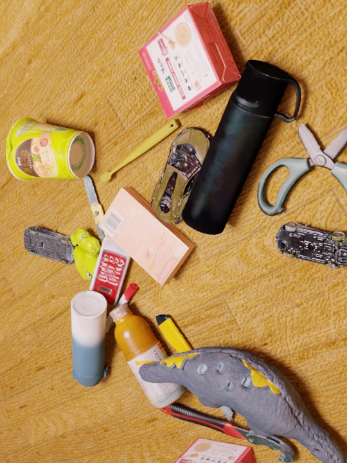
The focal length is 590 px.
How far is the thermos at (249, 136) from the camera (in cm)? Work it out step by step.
Edge pixels: (281, 68), (204, 233)
True size parallel to the image plane ≈ 25.0 cm
Apparent size = √((281 - 204)² + (233 - 68)²) = 182 px
Depth = focal length · true size / apparent size = 590 · 25.0 / 182 = 81.0 cm
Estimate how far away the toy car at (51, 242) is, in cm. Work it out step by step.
Edge pixels: (23, 236), (73, 251)
True size parallel to the image plane ≈ 10.0 cm
Apparent size = √((73 - 23)² + (251 - 236)²) = 52 px
Depth = focal length · true size / apparent size = 590 · 10.0 / 52 = 113.5 cm
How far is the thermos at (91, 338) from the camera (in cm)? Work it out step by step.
Edge pixels: (89, 290), (89, 386)
True size parallel to the image plane ≈ 18.0 cm
Apparent size = 386 - 290 = 96 px
Depth = focal length · true size / apparent size = 590 · 18.0 / 96 = 110.6 cm
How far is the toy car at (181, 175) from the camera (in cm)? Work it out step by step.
Edge pixels: (197, 127), (163, 219)
True size parallel to the image plane ≈ 15.0 cm
Apparent size = √((197 - 163)² + (219 - 127)²) = 98 px
Depth = focal length · true size / apparent size = 590 · 15.0 / 98 = 90.3 cm
